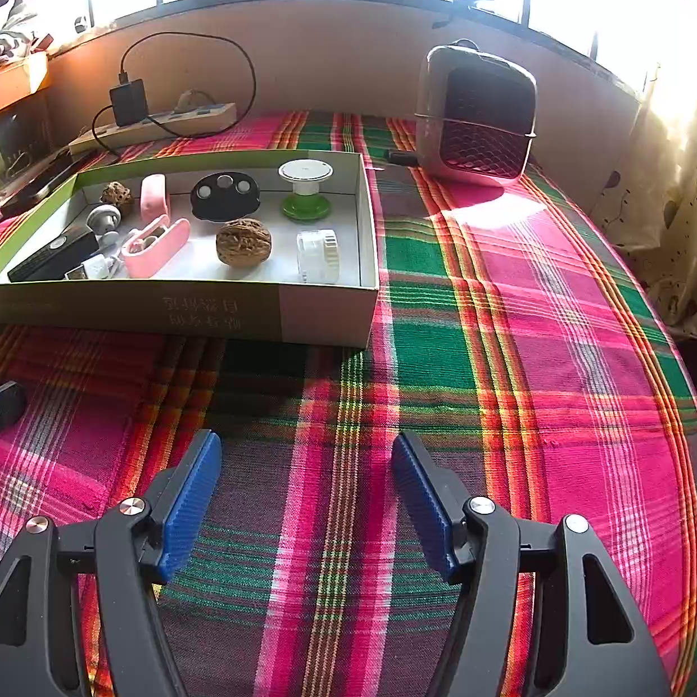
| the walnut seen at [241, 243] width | 29 millimeters |
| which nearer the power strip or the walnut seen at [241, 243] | the walnut |
